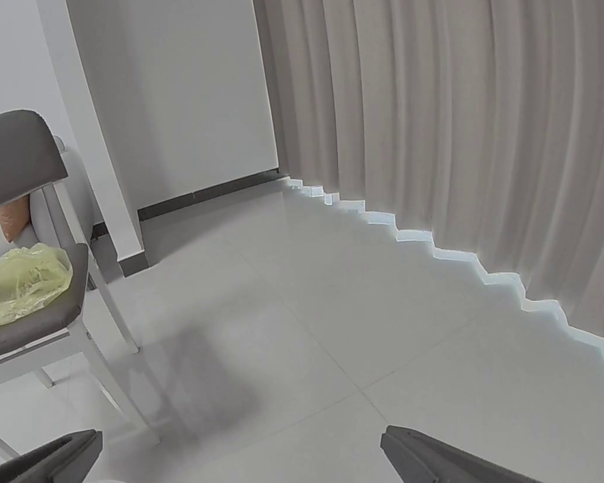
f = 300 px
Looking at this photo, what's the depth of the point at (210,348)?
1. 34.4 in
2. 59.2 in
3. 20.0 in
1.
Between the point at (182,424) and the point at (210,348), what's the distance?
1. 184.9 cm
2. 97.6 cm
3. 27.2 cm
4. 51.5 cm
3.
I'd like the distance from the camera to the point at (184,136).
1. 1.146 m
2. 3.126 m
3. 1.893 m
3.
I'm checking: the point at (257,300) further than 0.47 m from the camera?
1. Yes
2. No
1.
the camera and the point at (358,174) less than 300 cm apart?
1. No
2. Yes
2.
